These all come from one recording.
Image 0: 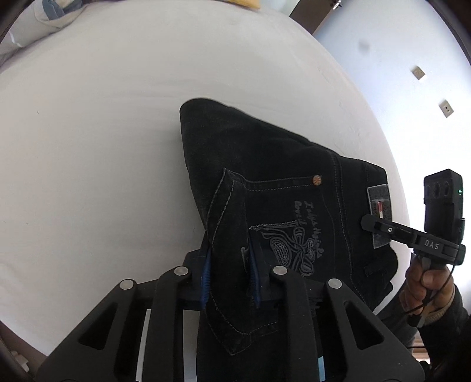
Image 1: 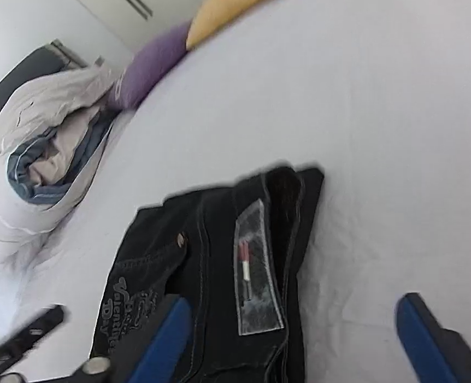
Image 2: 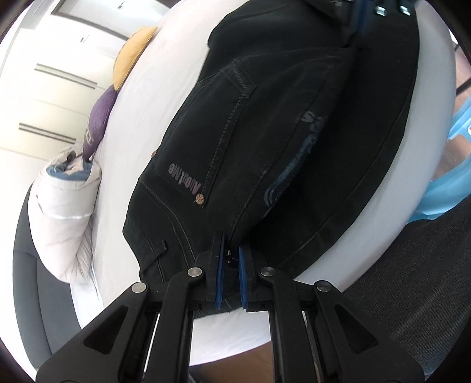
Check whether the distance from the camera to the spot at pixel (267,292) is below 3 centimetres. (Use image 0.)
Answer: no
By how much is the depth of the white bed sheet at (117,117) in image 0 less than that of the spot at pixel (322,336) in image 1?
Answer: 3.5 centimetres
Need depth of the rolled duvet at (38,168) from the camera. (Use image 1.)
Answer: 88.9 centimetres
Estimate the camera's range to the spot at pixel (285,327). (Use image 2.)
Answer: 4.8 centimetres
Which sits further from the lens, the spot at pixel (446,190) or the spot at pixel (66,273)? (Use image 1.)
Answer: the spot at pixel (66,273)
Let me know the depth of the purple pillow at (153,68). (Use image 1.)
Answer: 110.8 centimetres
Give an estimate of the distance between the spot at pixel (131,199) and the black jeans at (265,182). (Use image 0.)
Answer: 11.4 centimetres
